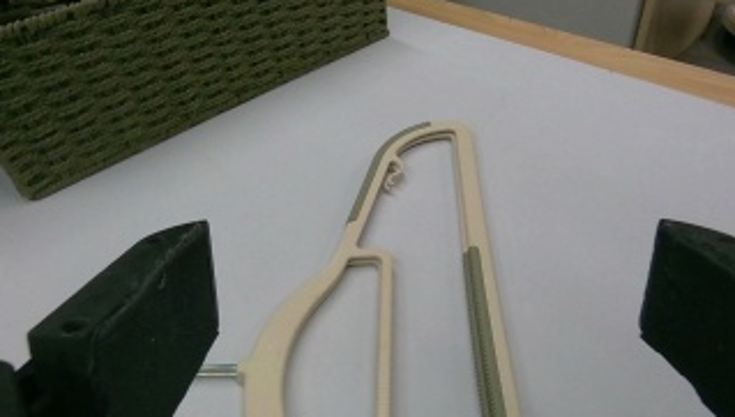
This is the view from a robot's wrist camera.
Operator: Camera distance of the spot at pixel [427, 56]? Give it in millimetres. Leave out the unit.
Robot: 499
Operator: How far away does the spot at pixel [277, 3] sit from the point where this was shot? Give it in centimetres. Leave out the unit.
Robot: 44.2
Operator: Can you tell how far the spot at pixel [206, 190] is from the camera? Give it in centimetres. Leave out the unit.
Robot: 37.3
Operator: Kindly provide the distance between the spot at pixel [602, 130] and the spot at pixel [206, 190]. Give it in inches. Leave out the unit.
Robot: 11.9
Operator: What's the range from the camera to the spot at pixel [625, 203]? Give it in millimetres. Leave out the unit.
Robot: 314
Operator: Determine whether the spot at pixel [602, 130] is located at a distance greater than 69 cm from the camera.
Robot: No.
